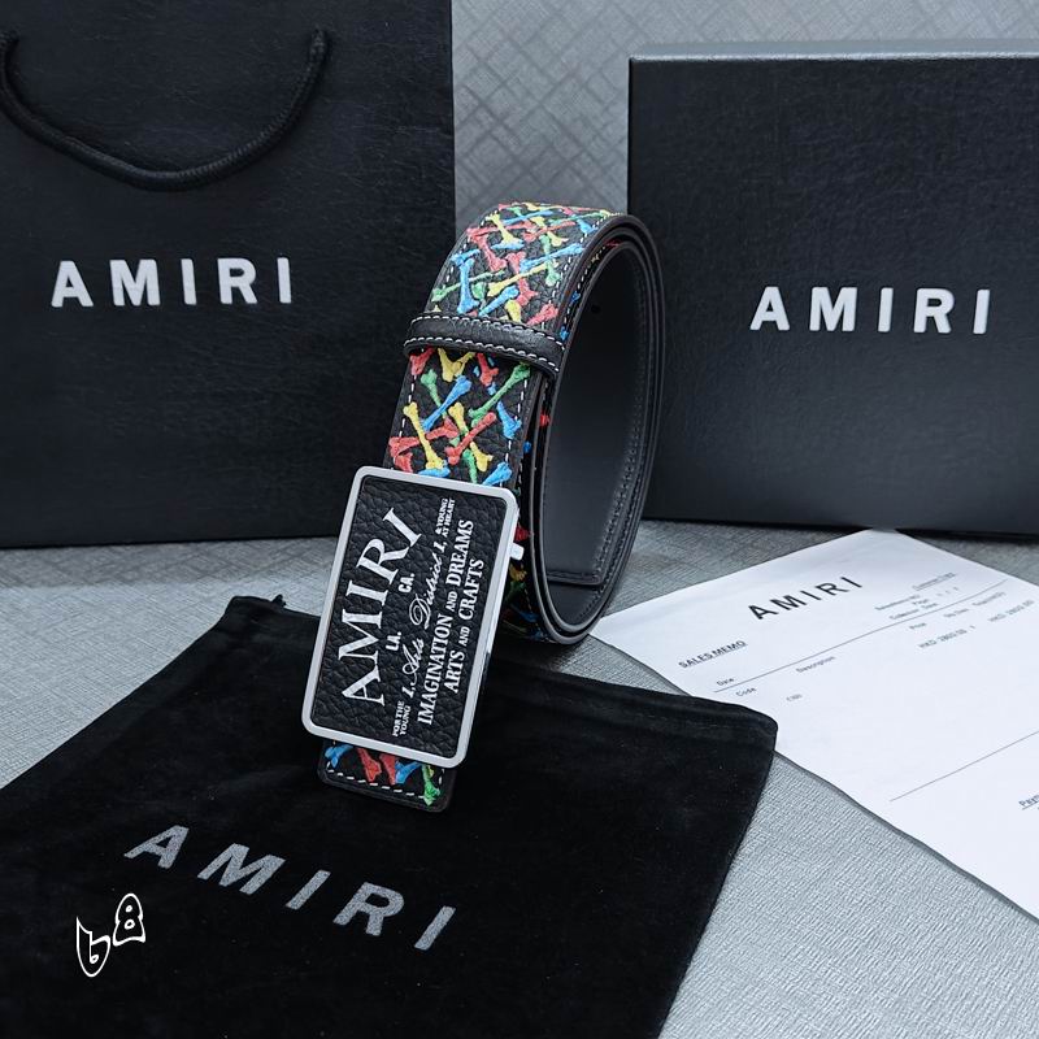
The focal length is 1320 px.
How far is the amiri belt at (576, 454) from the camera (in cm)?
40.2
